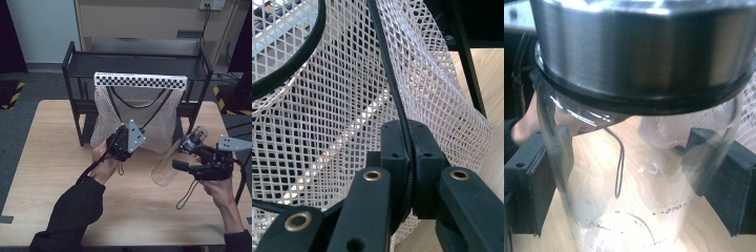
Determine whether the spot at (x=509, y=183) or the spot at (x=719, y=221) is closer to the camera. the spot at (x=509, y=183)
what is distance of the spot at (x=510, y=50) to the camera approx. 1.091 metres
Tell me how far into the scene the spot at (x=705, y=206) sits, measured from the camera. approx. 0.351 metres
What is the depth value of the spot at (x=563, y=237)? approx. 0.341 metres
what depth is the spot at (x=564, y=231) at approx. 0.350 metres
